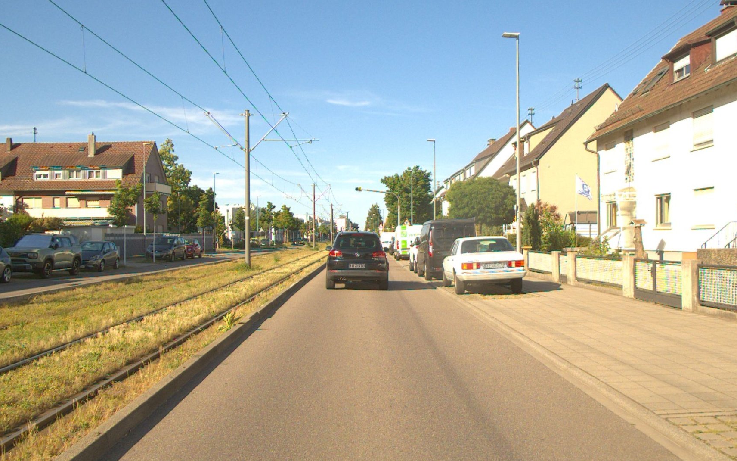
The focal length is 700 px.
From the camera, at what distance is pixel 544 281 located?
852 inches

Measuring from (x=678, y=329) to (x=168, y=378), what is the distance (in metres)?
7.76

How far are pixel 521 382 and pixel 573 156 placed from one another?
41166 mm

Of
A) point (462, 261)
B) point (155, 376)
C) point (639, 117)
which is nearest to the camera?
point (155, 376)

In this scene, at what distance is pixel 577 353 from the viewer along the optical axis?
8845 mm

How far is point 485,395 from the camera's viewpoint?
6.72m

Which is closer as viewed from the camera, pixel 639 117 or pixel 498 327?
pixel 498 327

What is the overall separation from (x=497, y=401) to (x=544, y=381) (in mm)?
1082

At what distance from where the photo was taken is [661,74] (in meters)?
32.4

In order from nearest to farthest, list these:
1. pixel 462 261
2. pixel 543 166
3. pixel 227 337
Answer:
pixel 227 337
pixel 462 261
pixel 543 166

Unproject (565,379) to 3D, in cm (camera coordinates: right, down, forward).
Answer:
(210, 151, 738)

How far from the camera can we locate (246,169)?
3237 centimetres

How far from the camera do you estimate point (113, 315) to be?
44.5 feet

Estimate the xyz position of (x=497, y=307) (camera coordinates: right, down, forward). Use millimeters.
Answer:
(2674, 1527, 14462)

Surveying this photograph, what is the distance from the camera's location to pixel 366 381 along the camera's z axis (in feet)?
23.9

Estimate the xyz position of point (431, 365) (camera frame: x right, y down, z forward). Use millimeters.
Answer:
(734, 1511, 8155)

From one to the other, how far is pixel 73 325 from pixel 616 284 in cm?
1414

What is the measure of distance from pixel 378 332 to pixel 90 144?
242 ft

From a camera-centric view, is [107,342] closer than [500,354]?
No

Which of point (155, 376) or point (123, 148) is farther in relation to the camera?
point (123, 148)

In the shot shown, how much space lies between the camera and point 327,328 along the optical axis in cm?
1138

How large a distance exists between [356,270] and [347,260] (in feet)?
1.22

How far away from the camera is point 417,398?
661cm
